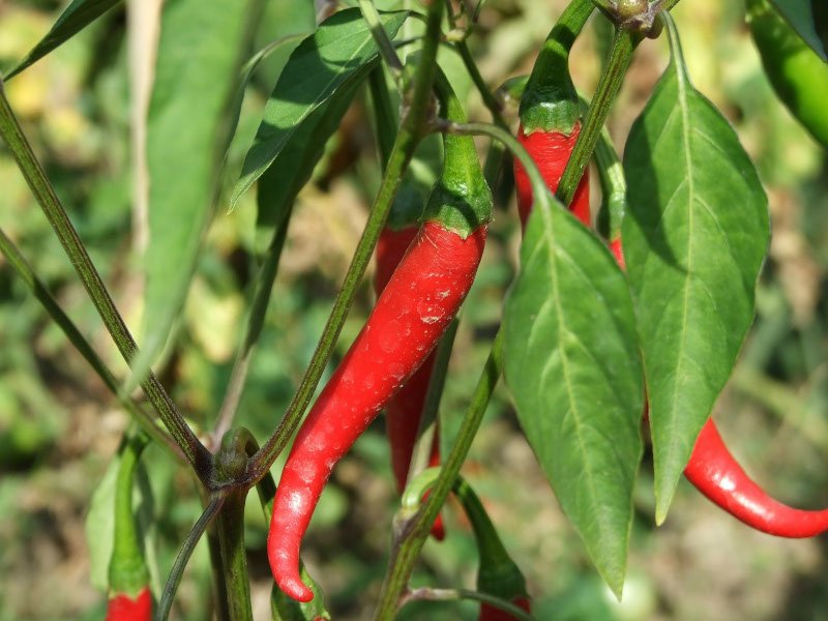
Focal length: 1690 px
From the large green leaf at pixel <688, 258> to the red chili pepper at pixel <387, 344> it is 2.8 inches.
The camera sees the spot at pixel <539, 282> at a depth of 12.7 inches.
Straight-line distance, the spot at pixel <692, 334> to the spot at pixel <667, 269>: 0.6 inches.
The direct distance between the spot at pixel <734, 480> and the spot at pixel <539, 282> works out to 4.5 inches.
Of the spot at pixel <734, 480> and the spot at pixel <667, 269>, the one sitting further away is the spot at pixel <734, 480>.
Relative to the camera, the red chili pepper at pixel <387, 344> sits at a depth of 14.7 inches.
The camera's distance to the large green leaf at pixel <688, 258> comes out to 13.7 inches.
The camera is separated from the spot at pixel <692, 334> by 13.6 inches.
